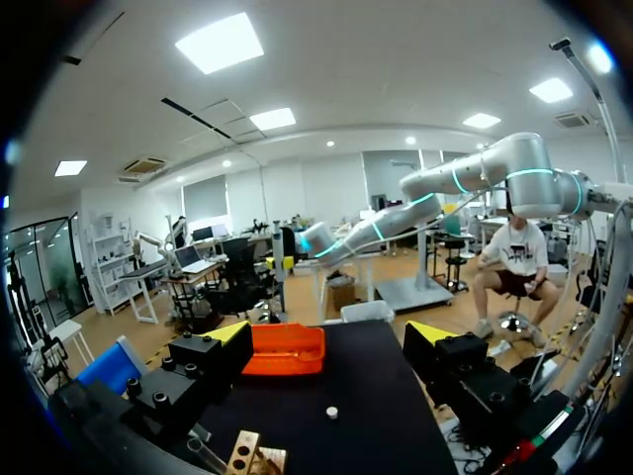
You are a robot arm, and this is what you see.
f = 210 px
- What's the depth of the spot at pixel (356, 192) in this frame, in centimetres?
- Around 515.2 cm
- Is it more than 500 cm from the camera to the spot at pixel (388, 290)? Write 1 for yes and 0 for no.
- 0
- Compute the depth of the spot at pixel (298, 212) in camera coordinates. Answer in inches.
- Around 204.4 in
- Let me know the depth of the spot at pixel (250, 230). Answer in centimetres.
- Around 451.0 cm
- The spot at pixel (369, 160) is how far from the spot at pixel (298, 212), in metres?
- Around 2.287 m
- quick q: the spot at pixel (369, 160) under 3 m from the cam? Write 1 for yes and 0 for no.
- 0
